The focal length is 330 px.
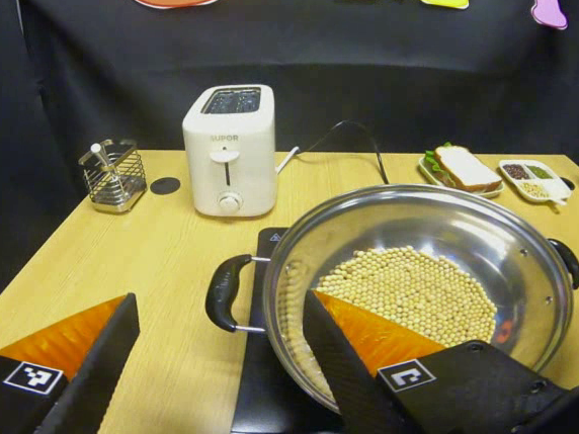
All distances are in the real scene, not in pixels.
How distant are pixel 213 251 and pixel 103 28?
0.57 metres

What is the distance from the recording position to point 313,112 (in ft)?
2.14

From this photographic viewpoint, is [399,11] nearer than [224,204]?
No

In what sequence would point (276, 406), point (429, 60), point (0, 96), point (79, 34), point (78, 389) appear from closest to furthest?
point (78, 389), point (276, 406), point (0, 96), point (79, 34), point (429, 60)

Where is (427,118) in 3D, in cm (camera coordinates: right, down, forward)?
(33.3, -24.1, 67.8)

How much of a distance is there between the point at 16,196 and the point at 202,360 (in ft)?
2.01

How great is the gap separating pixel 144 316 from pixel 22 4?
30.47 inches

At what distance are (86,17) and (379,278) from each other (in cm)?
74.5

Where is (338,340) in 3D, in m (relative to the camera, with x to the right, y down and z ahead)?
(0.021, 0.055, 0.118)

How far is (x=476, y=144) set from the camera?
72.8 centimetres

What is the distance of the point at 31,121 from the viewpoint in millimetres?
515

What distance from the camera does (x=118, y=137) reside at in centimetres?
64.7

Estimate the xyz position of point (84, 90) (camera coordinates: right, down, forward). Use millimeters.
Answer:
(-453, -311, 562)

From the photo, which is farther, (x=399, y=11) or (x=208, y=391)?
(x=399, y=11)

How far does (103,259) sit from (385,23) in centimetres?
71.0

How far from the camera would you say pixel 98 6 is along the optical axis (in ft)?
1.45

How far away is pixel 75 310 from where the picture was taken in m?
0.29

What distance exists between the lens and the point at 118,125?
631mm

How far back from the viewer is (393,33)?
0.56 meters

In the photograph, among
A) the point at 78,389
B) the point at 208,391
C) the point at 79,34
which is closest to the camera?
the point at 78,389

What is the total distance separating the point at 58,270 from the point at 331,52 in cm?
65.1

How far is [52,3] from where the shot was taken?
0.40m

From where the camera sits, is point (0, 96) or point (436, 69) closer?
point (0, 96)
